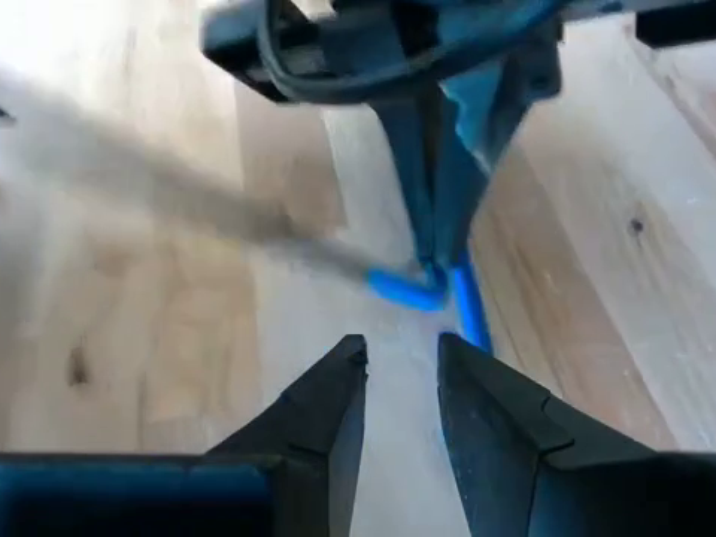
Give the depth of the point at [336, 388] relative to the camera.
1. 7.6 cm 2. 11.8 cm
1. 7.6 cm
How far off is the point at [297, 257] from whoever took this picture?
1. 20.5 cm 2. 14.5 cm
1. 20.5 cm
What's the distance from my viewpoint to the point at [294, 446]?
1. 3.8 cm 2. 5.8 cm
2. 5.8 cm
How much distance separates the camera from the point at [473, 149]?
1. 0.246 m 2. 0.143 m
2. 0.143 m
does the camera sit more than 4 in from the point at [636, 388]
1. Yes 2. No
1. Yes
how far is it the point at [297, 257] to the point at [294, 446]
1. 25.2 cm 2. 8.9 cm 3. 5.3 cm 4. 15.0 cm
4. 15.0 cm
